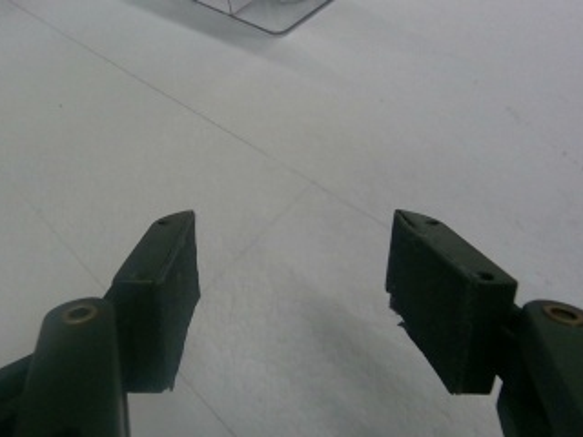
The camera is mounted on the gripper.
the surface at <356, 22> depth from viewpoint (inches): 9.5
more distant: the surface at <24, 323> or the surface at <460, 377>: surface at <24, 323>
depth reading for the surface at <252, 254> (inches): 6.3
